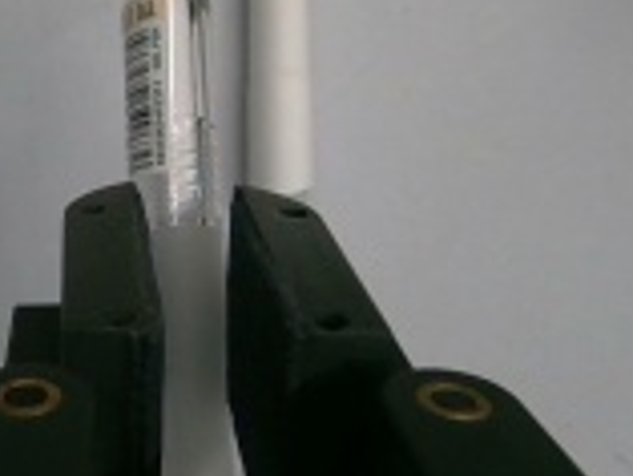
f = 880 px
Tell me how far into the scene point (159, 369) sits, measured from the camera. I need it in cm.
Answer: about 7.6 cm
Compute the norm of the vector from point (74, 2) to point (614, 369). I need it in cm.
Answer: about 14.0 cm
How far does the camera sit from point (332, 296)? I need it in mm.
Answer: about 82 mm
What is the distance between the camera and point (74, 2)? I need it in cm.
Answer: about 17.1 cm
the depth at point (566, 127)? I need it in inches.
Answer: about 8.8 in
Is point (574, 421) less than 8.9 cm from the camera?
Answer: no
